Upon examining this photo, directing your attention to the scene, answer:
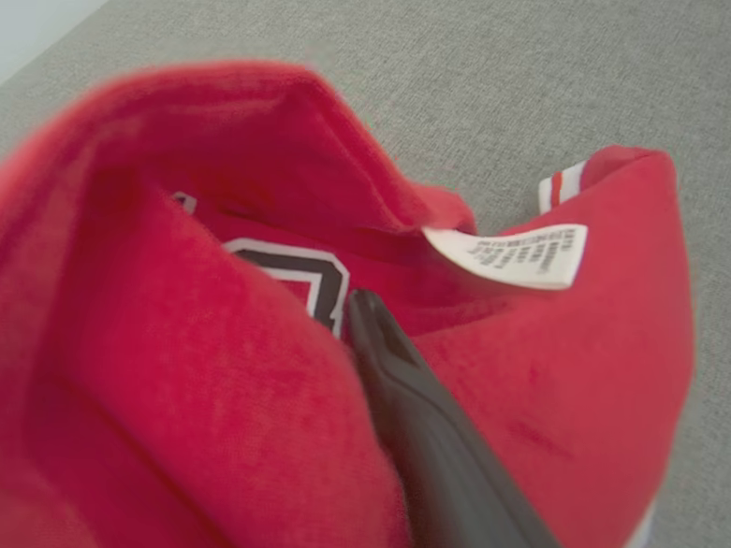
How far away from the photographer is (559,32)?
0.718ft

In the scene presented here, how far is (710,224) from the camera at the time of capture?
0.18 metres

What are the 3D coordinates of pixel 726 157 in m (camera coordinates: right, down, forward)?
(0.134, -0.043, 0.194)

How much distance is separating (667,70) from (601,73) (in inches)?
1.08

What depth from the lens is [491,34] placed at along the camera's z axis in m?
0.22

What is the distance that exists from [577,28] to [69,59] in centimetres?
25.5

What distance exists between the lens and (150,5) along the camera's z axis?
25.0cm

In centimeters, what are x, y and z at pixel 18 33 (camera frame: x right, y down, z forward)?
(-28.7, -20.4, 33.5)

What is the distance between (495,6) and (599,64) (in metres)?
0.06

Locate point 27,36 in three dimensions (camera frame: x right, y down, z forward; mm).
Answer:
(-282, -204, 341)

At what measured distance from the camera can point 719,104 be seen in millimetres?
205

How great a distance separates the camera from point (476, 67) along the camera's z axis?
20.7cm

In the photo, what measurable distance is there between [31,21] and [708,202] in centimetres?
46.8

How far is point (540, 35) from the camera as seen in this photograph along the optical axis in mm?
218

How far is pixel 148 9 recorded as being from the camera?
0.813 feet

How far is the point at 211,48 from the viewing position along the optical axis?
225 millimetres

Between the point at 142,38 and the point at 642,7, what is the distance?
0.24 m
